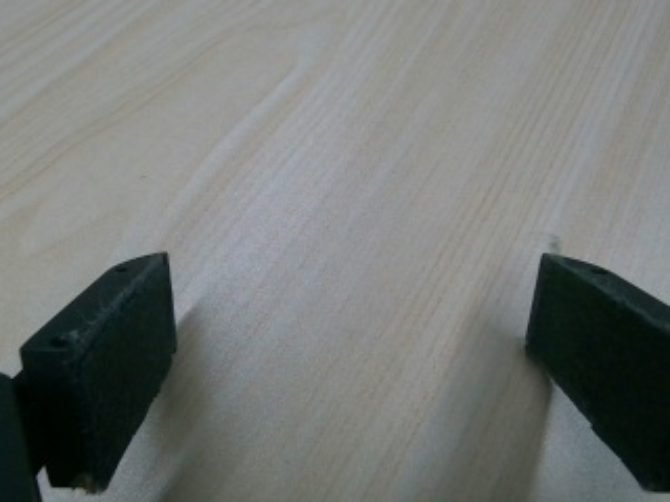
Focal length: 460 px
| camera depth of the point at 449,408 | 0.10 m |
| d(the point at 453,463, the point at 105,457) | 0.07 m |
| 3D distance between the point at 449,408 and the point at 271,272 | 0.05 m |
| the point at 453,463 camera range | 0.09 m |
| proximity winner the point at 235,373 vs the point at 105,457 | the point at 105,457 |
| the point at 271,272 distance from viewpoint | 0.11 m |
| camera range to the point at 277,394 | 0.10 m |
